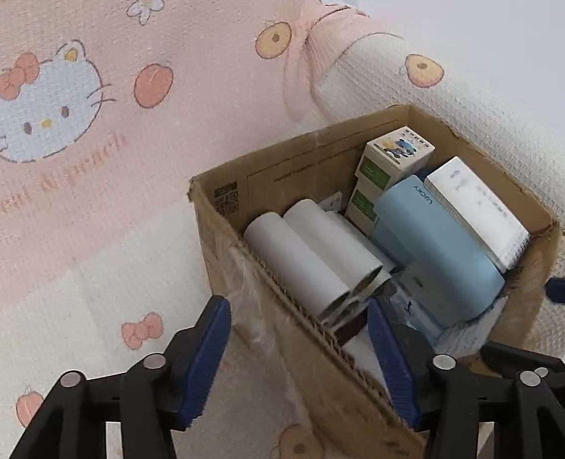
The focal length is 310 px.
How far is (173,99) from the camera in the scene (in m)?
0.414

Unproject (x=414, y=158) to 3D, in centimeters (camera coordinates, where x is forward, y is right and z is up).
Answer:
(30.2, 14.1, 7.7)

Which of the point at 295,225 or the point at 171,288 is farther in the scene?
the point at 171,288

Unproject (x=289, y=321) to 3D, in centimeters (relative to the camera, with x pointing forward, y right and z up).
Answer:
(16.2, 0.3, -5.0)

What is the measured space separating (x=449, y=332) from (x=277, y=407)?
0.200 metres

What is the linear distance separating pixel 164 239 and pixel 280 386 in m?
0.241

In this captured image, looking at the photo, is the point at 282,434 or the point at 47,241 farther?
the point at 47,241

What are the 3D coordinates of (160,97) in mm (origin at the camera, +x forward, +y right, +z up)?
(400, -184, 194)

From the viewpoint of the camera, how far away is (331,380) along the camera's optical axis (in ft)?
0.524

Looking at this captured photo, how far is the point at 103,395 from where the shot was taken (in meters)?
0.063

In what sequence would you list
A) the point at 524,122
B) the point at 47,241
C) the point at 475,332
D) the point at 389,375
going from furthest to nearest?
1. the point at 47,241
2. the point at 524,122
3. the point at 475,332
4. the point at 389,375

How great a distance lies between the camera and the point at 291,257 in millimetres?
256

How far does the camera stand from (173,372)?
0.238 ft

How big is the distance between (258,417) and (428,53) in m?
0.503

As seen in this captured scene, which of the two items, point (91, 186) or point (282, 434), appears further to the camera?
point (91, 186)

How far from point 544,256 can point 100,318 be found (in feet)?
1.627

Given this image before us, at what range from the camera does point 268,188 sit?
267 mm

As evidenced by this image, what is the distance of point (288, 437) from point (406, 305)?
19.4 centimetres

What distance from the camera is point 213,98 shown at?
449 millimetres

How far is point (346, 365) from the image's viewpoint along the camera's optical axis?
14.1 cm

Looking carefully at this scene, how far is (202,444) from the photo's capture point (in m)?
0.250

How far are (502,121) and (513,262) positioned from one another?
6.69 inches

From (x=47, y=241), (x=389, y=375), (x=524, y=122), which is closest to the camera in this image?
(x=389, y=375)
